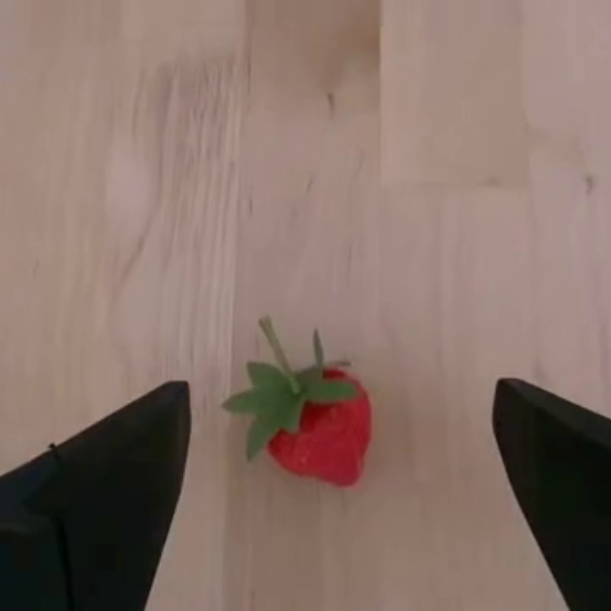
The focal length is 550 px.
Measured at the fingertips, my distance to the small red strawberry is 3.2 cm.
